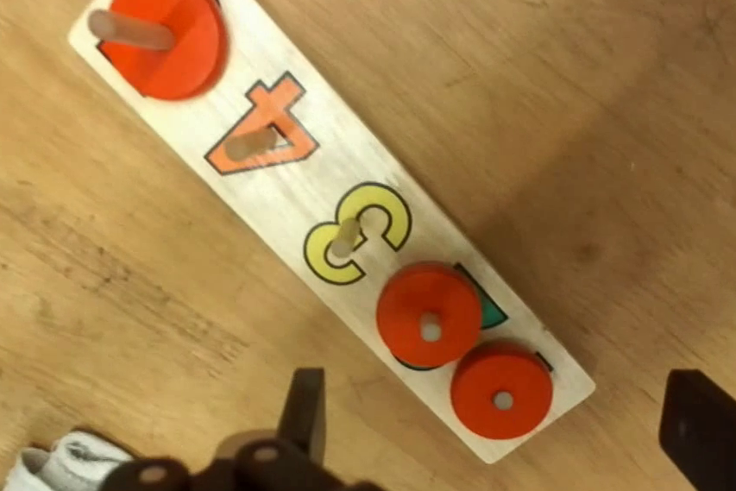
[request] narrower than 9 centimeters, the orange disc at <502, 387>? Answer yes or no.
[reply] yes
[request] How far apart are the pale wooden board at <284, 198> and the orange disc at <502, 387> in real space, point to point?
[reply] about 10.3 centimeters
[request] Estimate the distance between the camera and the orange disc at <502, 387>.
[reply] about 22.5 centimeters
